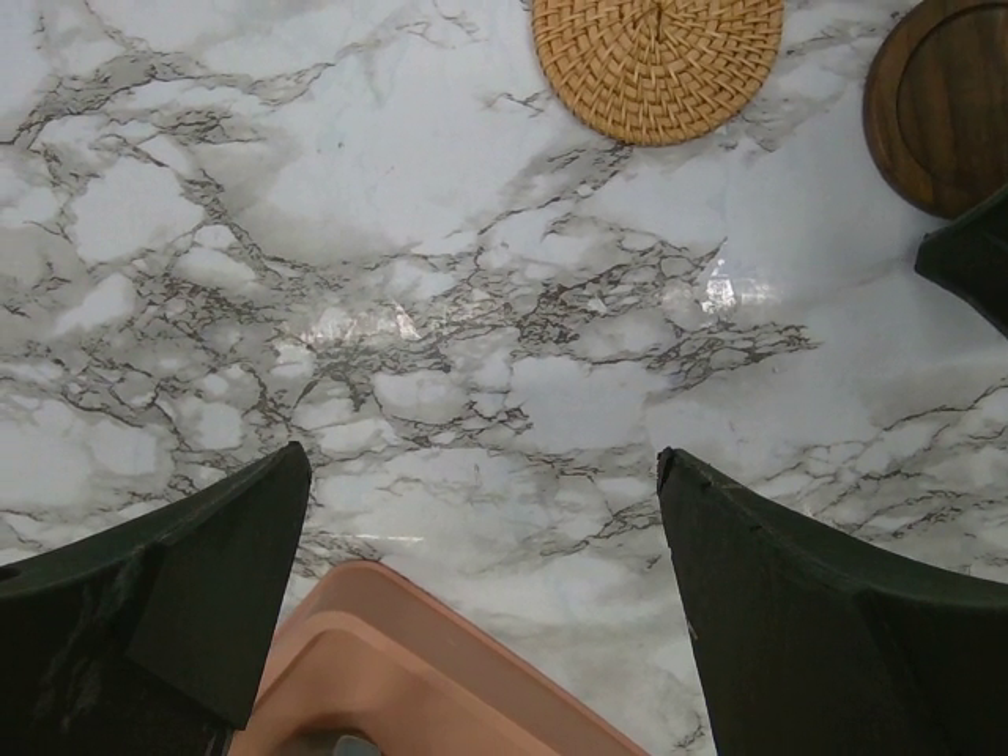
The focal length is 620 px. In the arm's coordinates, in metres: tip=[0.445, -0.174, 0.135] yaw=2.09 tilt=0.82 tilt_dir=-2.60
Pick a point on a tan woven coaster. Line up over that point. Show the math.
Tan woven coaster: pixel (652, 71)
Going straight down, the gripper lands at: (500, 413)
Offset right in the image ~ 0.060 m
Offset up in the image ~ 0.136 m
Image right, in the arm's axes = (cos(yaw), sin(yaw)) = (cos(2.09), sin(2.09)) = (-0.496, 0.868)
Image up, in the arm's axes = (-sin(yaw), cos(yaw)) = (-0.868, -0.496)
Move = offset right * image right + offset up * image up = 0.060 * (-0.496, 0.868) + 0.136 * (-0.868, -0.496) = (-0.148, -0.015) m
Goal = tip + move = (0.445, -0.174) + (-0.148, -0.015) = (0.297, -0.189) m
Distance to move = sqrt((-0.148)**2 + (-0.015)**2) = 0.149 m
Lined up already (within 0.02 m)? 0.149 >= 0.02, so no
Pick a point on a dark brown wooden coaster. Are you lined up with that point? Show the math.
Dark brown wooden coaster: pixel (936, 90)
Going straight down, the gripper lands at: (500, 413)
Offset right in the image ~ 0.169 m
Offset up in the image ~ 0.127 m
Image right, in the arm's axes = (cos(yaw), sin(yaw)) = (cos(2.09), sin(2.09)) = (-0.496, 0.868)
Image up, in the arm's axes = (-sin(yaw), cos(yaw)) = (-0.868, -0.496)
Move = offset right * image right + offset up * image up = 0.169 * (-0.496, 0.868) + 0.127 * (-0.868, -0.496) = (-0.194, 0.084) m
Goal = tip + move = (0.445, -0.174) + (-0.194, 0.084) = (0.251, -0.090) m
Distance to move = sqrt((-0.194)**2 + 0.084**2) = 0.211 m
Lined up (within 0.02 m)? 0.211 >= 0.02, so no
